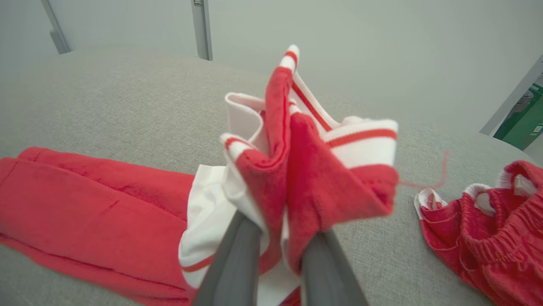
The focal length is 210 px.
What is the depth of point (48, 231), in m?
0.166
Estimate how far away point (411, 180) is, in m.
0.223
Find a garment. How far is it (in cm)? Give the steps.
Location: (93, 211)
Opposite edges: (85, 280), (107, 159)
Apparent size = √((107 − 85)² + (280 − 159)²) = 123 px
Real size ≈ 11.0 cm
Distance = focal length × real size ÷ apparent size = 210 × 11.0 ÷ 123 = 18.8 cm
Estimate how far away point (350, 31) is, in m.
0.574
